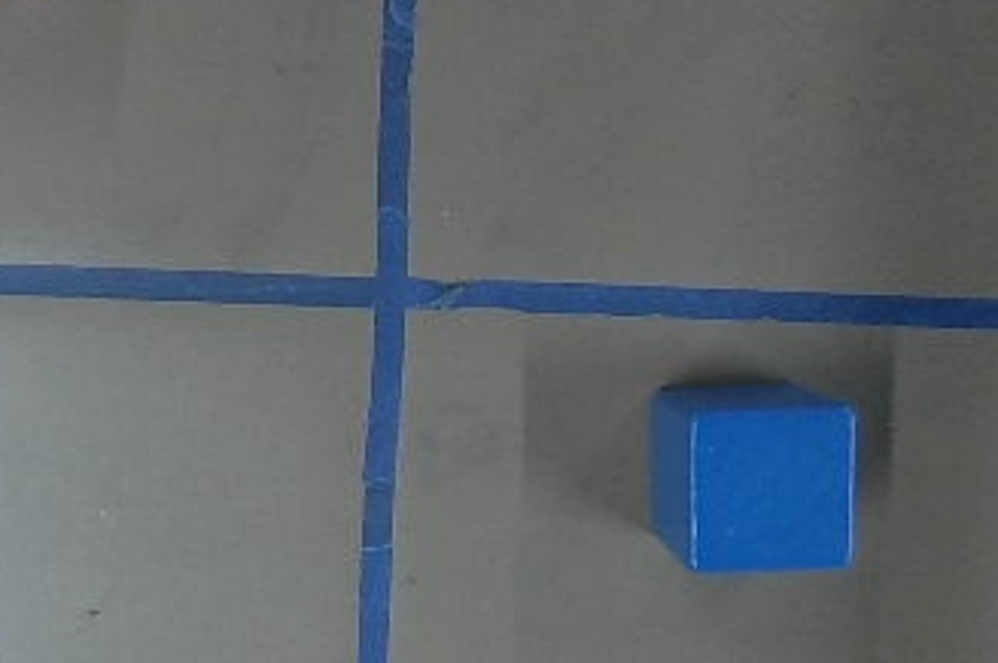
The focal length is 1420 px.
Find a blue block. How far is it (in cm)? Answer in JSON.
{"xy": [753, 460], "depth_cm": 41.1}
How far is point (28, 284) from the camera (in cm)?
44.7
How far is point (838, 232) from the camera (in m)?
0.45
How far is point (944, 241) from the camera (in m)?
0.45
